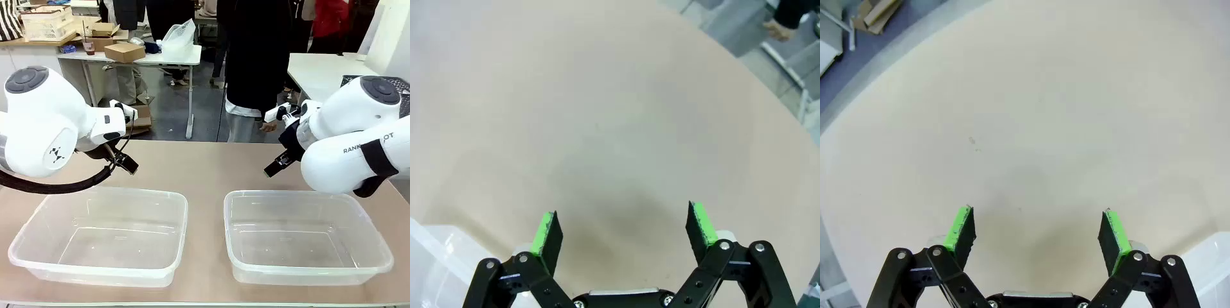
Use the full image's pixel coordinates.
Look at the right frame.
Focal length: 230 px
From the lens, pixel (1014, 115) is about 10 in away.
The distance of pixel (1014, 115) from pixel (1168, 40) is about 9 in.
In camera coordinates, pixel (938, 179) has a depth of 10 in.
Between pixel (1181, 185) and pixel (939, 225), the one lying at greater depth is pixel (939, 225).
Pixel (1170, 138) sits 9 in from the camera.
